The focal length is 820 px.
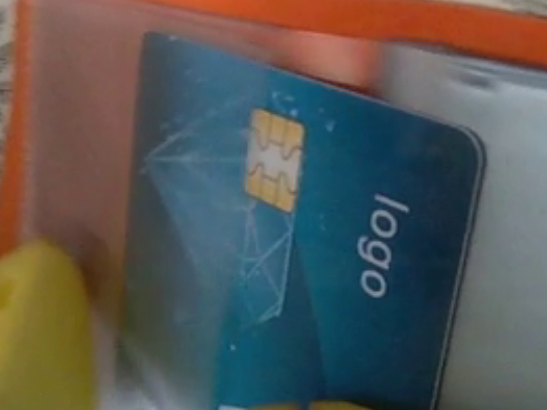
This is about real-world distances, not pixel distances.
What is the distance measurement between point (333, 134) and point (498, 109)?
0.020 m

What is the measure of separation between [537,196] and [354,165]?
21 mm

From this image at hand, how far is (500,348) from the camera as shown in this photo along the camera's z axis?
8.7 centimetres

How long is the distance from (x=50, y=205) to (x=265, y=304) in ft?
0.162

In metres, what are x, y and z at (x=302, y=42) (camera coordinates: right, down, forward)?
(0.004, -0.020, 0.097)

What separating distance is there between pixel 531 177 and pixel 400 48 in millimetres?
20

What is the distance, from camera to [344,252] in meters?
0.097

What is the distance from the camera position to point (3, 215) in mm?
148

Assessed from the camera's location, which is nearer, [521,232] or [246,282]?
[521,232]

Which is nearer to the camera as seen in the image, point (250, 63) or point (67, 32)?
point (250, 63)

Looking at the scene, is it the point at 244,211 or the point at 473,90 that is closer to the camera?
the point at 473,90

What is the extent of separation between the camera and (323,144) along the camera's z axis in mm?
96

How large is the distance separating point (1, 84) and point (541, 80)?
0.097 meters

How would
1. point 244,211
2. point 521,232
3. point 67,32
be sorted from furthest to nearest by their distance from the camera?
1. point 67,32
2. point 244,211
3. point 521,232

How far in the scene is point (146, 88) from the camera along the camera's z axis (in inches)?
4.55

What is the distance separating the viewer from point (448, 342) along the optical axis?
91 mm

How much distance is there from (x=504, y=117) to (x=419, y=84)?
0.010 metres

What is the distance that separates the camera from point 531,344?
85mm

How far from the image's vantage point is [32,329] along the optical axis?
4.45 inches

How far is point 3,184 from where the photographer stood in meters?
0.146

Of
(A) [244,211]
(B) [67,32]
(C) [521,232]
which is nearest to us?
(C) [521,232]

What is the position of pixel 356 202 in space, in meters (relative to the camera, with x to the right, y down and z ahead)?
(0.010, 0.000, 0.094)

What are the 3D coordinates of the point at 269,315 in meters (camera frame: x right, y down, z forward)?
(0.000, 0.014, 0.106)
